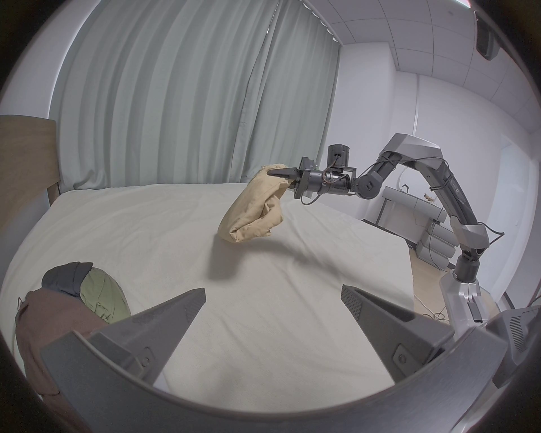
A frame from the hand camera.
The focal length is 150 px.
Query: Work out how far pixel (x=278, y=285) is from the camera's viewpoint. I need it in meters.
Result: Its depth is about 0.346 m.
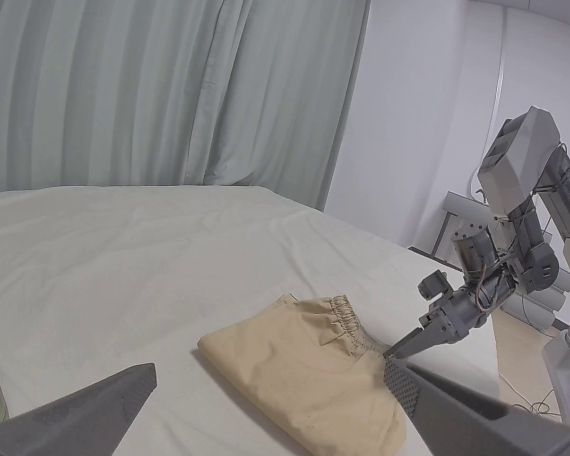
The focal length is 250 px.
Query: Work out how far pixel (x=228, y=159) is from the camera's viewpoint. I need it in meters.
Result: Its depth is about 1.439 m.
